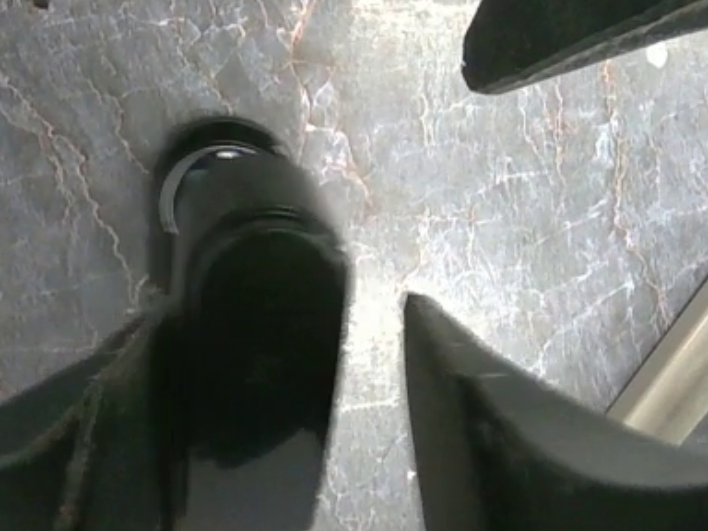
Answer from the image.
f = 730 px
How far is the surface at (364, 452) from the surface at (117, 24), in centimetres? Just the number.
12.9
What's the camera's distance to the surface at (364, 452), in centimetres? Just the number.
20.3
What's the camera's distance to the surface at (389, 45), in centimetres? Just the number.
18.3
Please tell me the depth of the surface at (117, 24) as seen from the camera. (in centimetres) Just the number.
16.3
